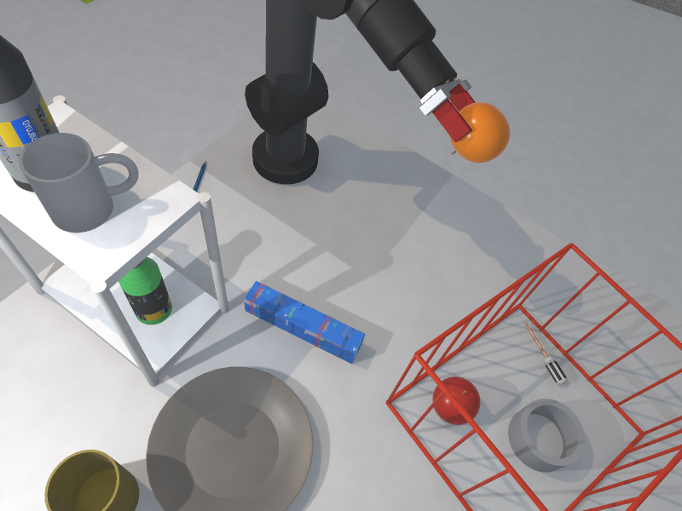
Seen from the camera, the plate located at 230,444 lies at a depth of 74 cm.
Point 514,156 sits 245 cm from the camera.
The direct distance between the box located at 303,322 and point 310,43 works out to 43 cm.
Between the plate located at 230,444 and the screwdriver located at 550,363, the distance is 52 cm.
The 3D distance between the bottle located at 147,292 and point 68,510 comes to 28 cm.
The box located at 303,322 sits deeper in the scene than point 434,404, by 16 cm.
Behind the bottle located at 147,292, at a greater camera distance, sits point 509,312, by 17 cm.
